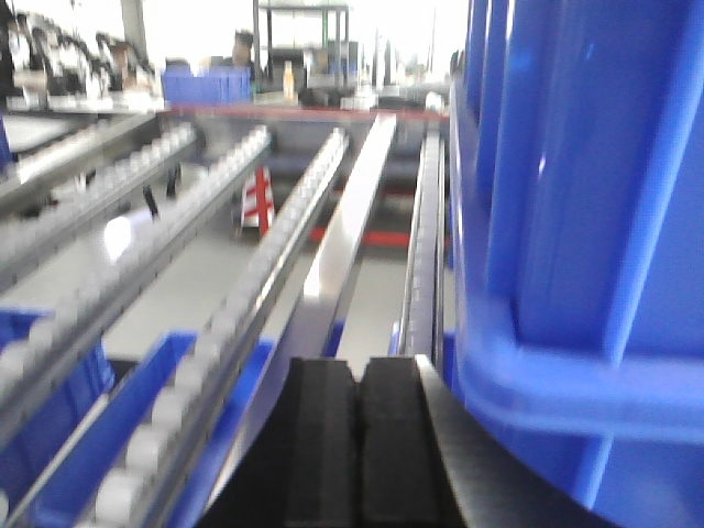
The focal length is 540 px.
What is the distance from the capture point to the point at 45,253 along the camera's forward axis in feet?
2.274

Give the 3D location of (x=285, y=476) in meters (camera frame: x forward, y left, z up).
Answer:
(0.075, 0.009, -0.032)

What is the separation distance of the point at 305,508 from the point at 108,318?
0.507 meters

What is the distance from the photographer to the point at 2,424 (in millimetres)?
381

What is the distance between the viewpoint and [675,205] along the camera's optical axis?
6.88 inches

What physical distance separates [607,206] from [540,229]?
20mm

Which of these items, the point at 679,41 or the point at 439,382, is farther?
the point at 679,41

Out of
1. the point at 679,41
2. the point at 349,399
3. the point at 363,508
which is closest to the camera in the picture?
the point at 363,508

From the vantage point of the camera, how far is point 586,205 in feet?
0.537

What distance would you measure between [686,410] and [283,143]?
0.956 meters

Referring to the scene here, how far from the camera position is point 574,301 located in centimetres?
17.8

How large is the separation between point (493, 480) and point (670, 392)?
0.121 metres

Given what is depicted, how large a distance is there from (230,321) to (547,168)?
38.8 centimetres

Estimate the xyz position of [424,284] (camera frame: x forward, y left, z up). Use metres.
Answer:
(0.506, -0.067, -0.036)

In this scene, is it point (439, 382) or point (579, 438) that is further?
point (579, 438)

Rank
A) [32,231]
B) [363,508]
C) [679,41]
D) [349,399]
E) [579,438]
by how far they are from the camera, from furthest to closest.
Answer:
[32,231]
[579,438]
[679,41]
[349,399]
[363,508]

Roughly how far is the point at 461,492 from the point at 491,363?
112 millimetres

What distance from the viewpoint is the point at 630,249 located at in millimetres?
163

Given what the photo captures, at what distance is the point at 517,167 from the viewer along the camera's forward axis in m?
0.187

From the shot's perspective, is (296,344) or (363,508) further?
(296,344)

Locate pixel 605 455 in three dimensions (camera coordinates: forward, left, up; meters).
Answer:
(0.194, -0.089, -0.074)

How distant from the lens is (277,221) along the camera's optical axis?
711 mm

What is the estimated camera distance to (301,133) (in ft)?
3.439
